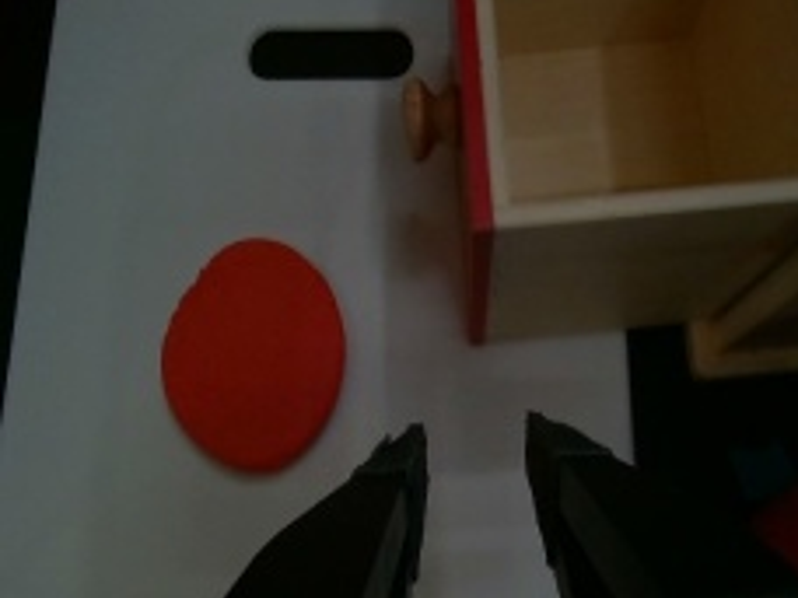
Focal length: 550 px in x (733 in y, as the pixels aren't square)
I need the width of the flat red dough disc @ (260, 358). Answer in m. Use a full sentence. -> The width of the flat red dough disc @ (260, 358) is 0.067 m.
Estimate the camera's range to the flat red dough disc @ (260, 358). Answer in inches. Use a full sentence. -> Seen from the camera, the flat red dough disc @ (260, 358) lies at a depth of 8.2 in.
